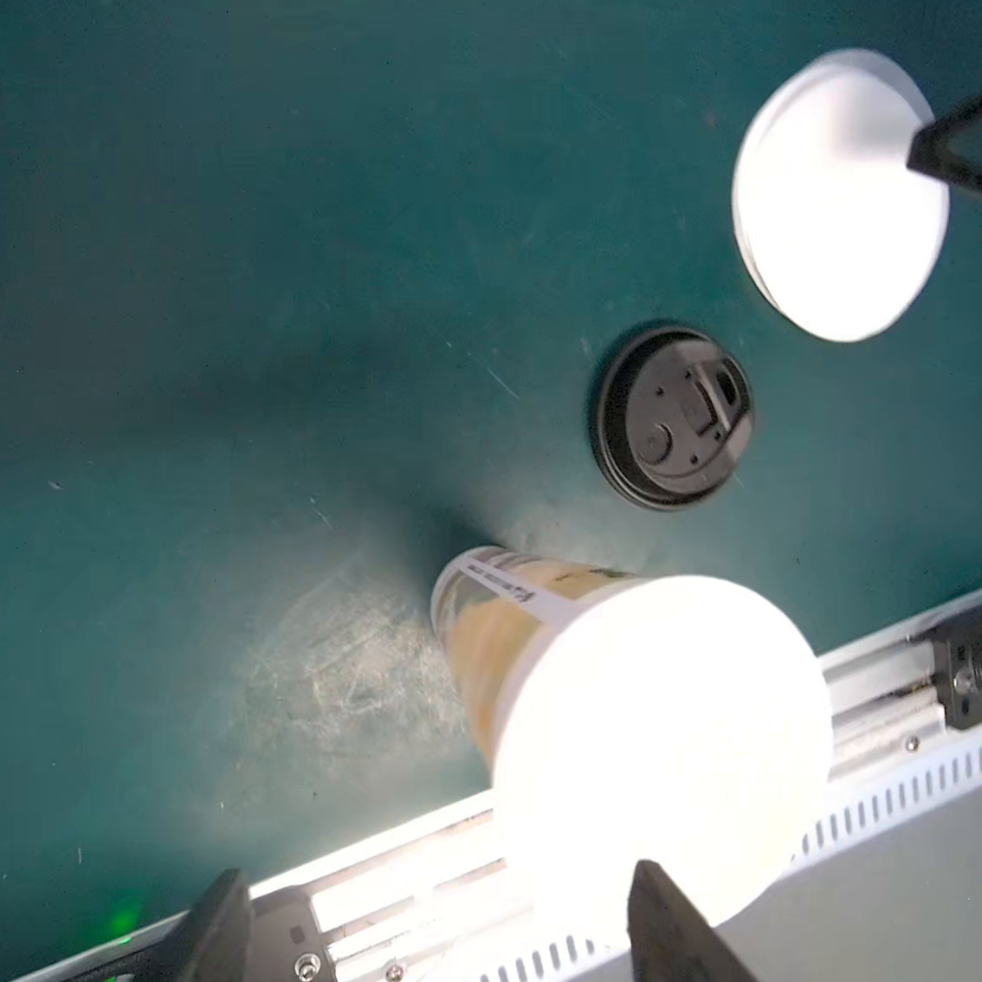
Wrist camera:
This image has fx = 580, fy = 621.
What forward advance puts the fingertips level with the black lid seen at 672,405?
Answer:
23.0 centimeters
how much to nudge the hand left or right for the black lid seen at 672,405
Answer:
Right by 11.8 centimeters
